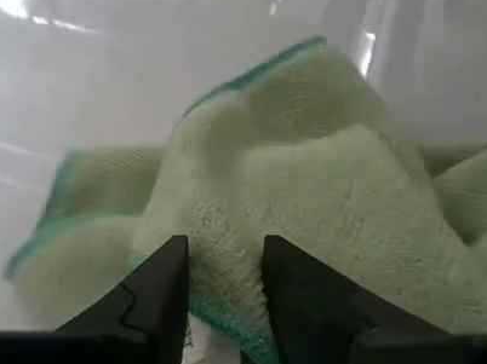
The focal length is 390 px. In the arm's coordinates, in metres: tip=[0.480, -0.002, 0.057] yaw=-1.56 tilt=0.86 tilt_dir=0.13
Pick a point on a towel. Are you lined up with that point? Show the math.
Towel: pixel (376, 202)
Going straight down, the gripper lands at: (230, 255)
Error right in the picture ≈ 0.045 m
Error up in the picture ≈ 0.018 m
Picture right, in the arm's axes = (cos(yaw), sin(yaw)) = (cos(-1.56), sin(-1.56)) = (0.011, -1.000)
Picture up, in the arm's axes = (-sin(yaw), cos(yaw)) = (1.000, 0.011)
Move = error right × picture right + error up × picture up = 0.045 × (0.011, -1.000) + 0.018 × (1.000, 0.011) = (0.018, -0.045) m
Target = tip + move = (0.480, -0.002) + (0.018, -0.045) = (0.498, -0.047) m
Distance to move = √(0.018² + (-0.045)²) = 0.048 m
Lined up (within 0.02 m)? 0.048 ≥ 0.02, so no
